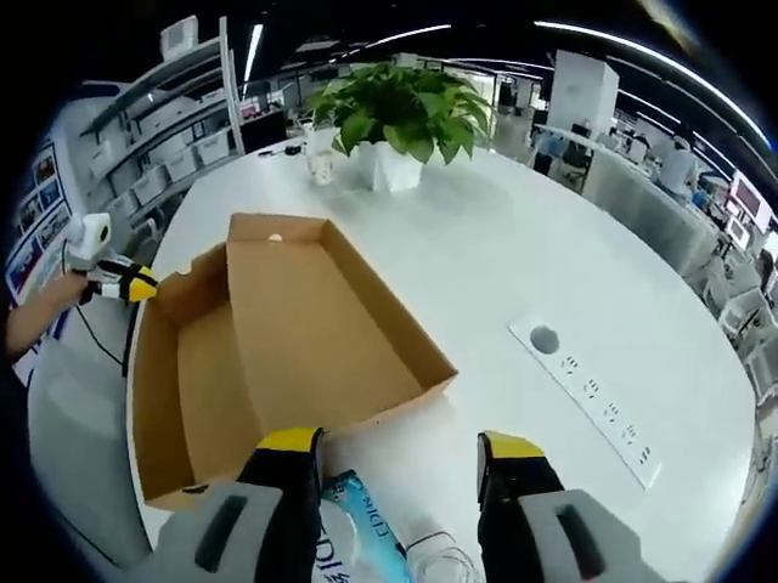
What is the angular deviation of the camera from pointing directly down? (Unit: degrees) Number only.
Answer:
44
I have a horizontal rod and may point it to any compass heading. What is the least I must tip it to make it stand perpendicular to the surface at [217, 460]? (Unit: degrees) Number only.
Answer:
89
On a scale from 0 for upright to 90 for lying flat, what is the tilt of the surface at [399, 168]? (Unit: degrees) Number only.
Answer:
9
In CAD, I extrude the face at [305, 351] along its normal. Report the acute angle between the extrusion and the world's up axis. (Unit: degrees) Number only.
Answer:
34
